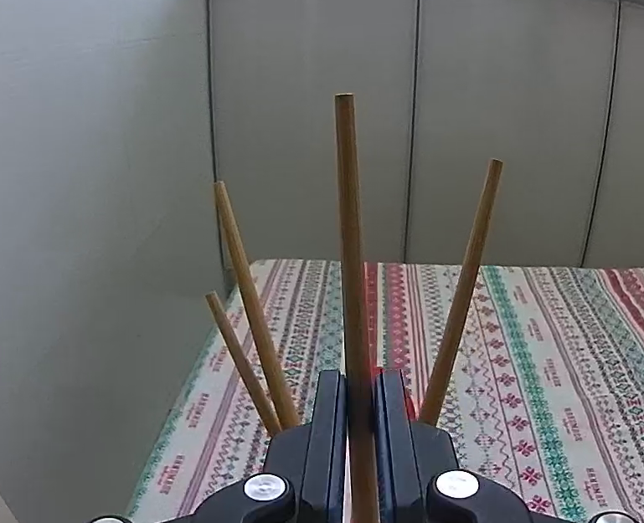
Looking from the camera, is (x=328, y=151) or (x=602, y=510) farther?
(x=328, y=151)

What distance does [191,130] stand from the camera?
908 millimetres

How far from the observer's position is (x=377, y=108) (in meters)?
0.958

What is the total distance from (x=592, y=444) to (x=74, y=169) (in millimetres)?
602

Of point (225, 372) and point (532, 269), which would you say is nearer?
point (225, 372)

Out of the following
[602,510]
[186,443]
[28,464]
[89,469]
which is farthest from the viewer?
[89,469]

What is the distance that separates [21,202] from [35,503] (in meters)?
0.320

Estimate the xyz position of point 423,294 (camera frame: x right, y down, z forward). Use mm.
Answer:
(115, 38, 580)

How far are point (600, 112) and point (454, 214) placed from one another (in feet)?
1.237

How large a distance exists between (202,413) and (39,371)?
222 millimetres

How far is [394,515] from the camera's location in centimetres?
7.5

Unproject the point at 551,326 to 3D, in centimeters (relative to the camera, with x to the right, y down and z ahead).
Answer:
(24.6, 7.1, 51.3)

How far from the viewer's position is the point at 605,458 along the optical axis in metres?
0.344

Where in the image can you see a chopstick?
(350, 259)

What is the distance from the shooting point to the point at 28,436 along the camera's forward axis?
45.8cm

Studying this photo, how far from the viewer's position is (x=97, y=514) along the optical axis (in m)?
0.580

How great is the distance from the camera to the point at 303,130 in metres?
0.995

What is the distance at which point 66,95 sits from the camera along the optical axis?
1.676ft
